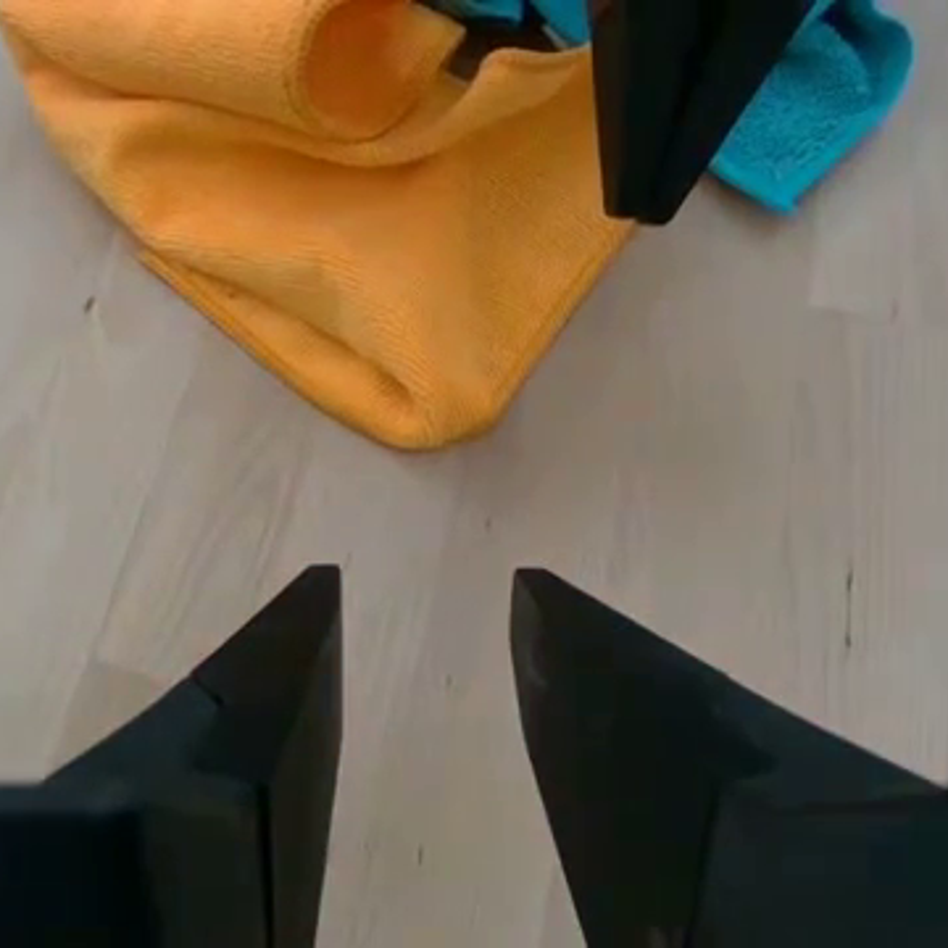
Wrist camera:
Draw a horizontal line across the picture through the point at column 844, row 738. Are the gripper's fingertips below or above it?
Above.

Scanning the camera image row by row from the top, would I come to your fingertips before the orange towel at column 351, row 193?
No.

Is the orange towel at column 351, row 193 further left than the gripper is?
Yes.

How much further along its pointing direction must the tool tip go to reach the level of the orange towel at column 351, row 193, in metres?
0.197 metres.

